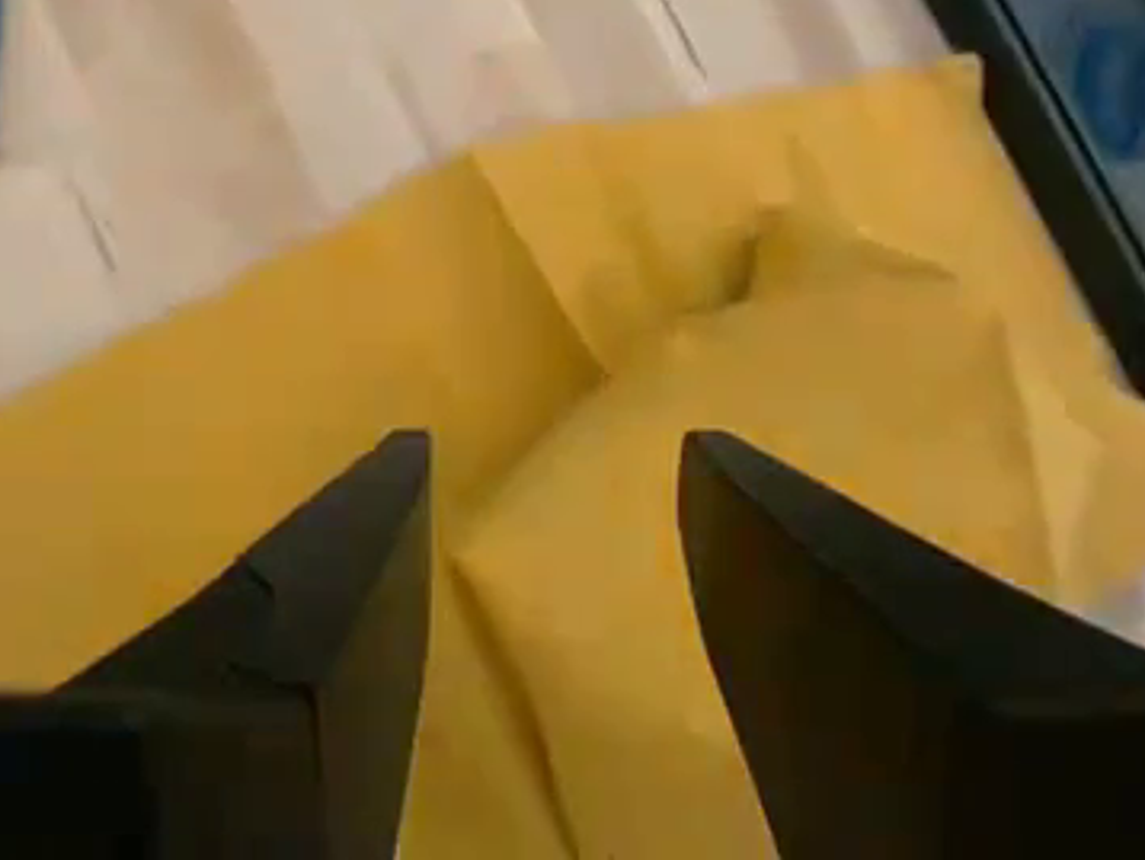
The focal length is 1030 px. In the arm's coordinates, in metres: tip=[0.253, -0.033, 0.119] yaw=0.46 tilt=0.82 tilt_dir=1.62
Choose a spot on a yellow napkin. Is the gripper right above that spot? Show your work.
Yellow napkin: pixel (775, 254)
Spot straight below the gripper: (274, 576)
Offset right in the picture ≈ 0.129 m
Offset up in the picture ≈ 0.089 m
Picture right, in the arm's axes = (cos(yaw), sin(yaw)) = (cos(0.46), sin(0.46)) = (0.896, 0.444)
Picture up, in the arm's axes = (-sin(yaw), cos(yaw)) = (-0.444, 0.896)
Move = offset right · picture right + offset up · picture up = 0.129 · (0.896, 0.444) + 0.089 · (-0.444, 0.896) = (0.076, 0.137) m
Target = tip + move = (0.253, -0.033) + (0.076, 0.137) = (0.329, 0.104) m
Distance to move = √(0.076² + 0.137²) = 0.157 m
Lined up (within 0.02 m)? 0.157 ≥ 0.02, so no
